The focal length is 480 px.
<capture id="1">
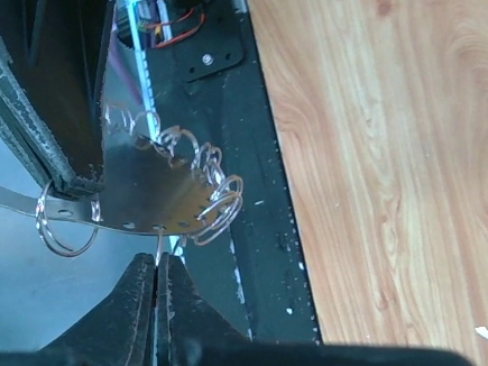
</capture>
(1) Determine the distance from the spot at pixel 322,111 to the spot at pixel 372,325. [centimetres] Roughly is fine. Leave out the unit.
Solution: 20
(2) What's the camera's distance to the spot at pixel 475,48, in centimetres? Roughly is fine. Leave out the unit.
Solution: 44
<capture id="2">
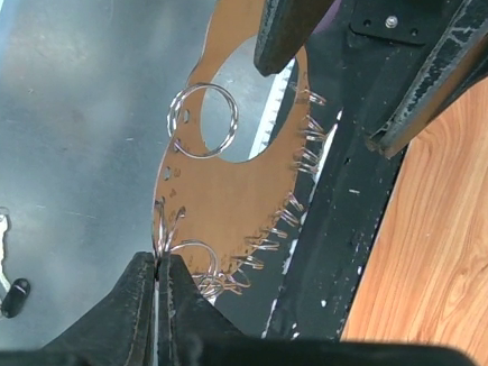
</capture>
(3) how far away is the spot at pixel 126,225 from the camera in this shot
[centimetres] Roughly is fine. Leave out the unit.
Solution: 49
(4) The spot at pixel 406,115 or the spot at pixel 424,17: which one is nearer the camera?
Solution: spot at pixel 406,115
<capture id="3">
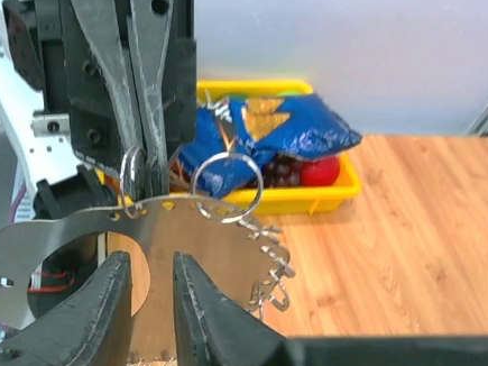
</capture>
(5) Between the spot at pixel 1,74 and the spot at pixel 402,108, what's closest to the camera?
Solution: spot at pixel 1,74
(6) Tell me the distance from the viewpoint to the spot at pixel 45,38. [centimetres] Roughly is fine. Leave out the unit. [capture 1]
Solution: 12
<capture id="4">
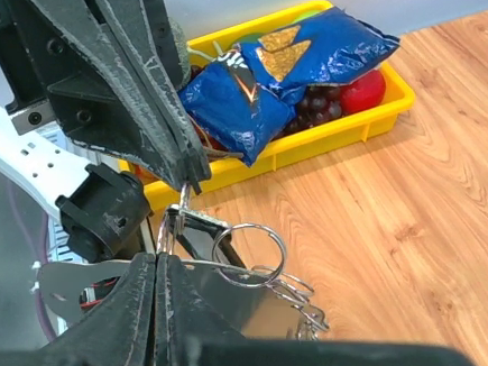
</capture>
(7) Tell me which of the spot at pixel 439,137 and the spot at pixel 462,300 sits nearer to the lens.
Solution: spot at pixel 462,300
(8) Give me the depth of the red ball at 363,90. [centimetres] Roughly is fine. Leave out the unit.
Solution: 64
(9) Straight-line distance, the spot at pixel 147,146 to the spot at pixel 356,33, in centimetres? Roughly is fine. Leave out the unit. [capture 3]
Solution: 71
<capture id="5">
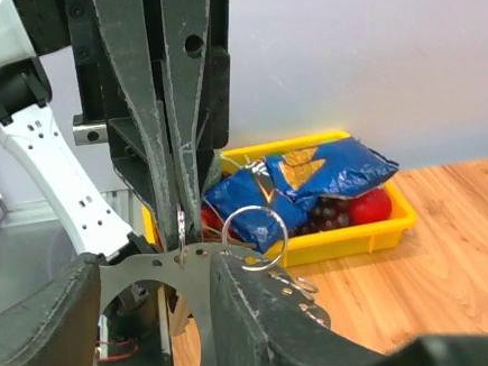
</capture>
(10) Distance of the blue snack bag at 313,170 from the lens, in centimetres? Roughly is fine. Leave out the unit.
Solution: 72
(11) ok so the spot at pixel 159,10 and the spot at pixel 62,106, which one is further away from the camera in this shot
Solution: spot at pixel 62,106
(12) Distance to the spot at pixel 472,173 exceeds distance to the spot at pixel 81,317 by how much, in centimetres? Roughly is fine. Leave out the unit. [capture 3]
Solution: 81
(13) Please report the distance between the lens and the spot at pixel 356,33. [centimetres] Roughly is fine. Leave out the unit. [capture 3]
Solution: 81
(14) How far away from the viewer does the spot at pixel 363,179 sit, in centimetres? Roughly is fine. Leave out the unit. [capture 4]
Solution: 64
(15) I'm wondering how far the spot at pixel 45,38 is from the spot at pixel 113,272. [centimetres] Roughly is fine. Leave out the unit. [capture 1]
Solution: 43
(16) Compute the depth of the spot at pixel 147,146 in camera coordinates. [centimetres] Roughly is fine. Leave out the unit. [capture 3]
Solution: 16
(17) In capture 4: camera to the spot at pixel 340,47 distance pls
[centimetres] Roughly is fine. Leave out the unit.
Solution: 59
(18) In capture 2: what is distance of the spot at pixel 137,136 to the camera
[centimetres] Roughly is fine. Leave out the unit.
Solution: 50
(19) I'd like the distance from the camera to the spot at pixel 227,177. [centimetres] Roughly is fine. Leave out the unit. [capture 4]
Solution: 62
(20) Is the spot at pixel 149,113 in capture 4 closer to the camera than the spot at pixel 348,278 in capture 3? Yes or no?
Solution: Yes.
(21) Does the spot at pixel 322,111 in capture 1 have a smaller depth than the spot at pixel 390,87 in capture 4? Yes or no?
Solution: Yes.
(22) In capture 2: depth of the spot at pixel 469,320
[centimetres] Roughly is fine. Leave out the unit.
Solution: 44
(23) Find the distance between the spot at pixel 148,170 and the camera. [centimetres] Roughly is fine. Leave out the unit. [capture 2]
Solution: 49
